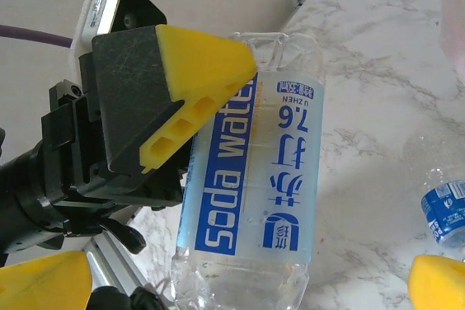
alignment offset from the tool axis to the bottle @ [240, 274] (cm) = left: 0.4, down: 2.3
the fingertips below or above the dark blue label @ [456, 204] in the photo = below
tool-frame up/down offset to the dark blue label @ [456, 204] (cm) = down: 10.6
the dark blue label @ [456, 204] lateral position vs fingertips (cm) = right: 19.4
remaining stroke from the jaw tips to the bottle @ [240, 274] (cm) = 2.1
